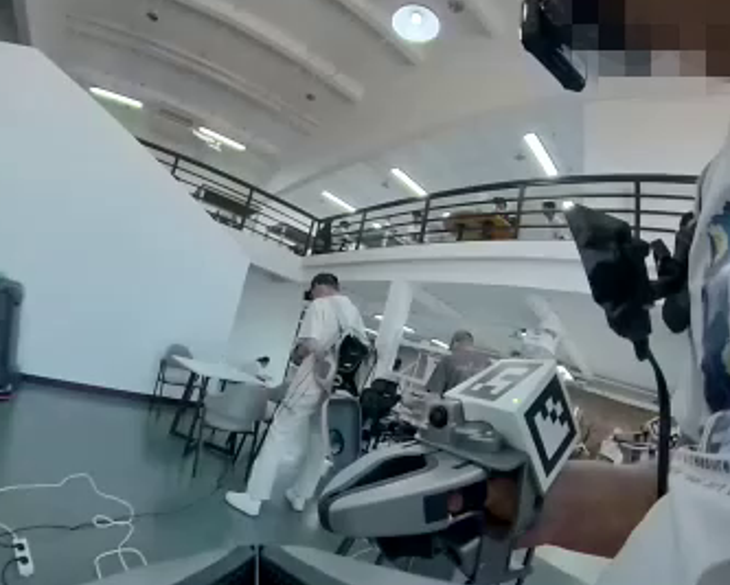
Do you think the spot at 99,112 or the spot at 299,518 is closer to the camera? Answer in a sentence.
Answer:
For the spot at 99,112 versus the spot at 299,518, closer to the camera is the spot at 299,518.
Do you think the spot at 406,505 or the spot at 272,316 is closer to the camera? Answer in a sentence.
Answer:
For the spot at 406,505 versus the spot at 272,316, closer to the camera is the spot at 406,505.
Do you think the spot at 224,340 or the spot at 152,270 is closer to the camera? Answer in a sentence.
Answer:
For the spot at 224,340 versus the spot at 152,270, closer to the camera is the spot at 152,270.
Estimate how far from the lens the spot at 218,101 is. [m] Answer in a sentence.
Answer:
The distance between the camera and the spot at 218,101 comes out to 6.87 meters.
What is the direct line distance between the spot at 299,518 and the spot at 406,505? [m] Answer in a sentence.
Answer:
The spot at 299,518 and the spot at 406,505 are 2.35 meters apart.
How distant is the spot at 218,101 from the spot at 272,316? [m] Answer in a sentence.
Answer:
The segment joining the spot at 272,316 and the spot at 218,101 has a length of 5.07 meters.
What's the as-the-crow-flies distance from the spot at 152,270 to the spot at 224,340? [m] Answer in a sentence.
Answer:
The real-world distance between the spot at 152,270 and the spot at 224,340 is approximately 1.27 meters.
